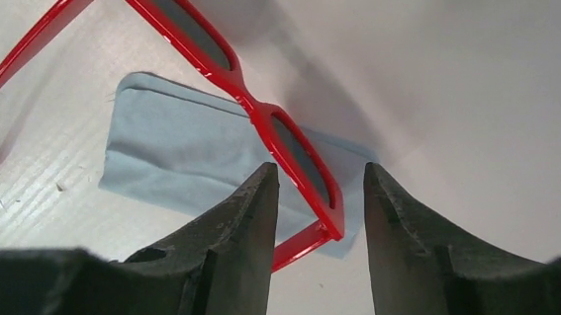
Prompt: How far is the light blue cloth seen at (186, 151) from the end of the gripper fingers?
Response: 9.4 centimeters.

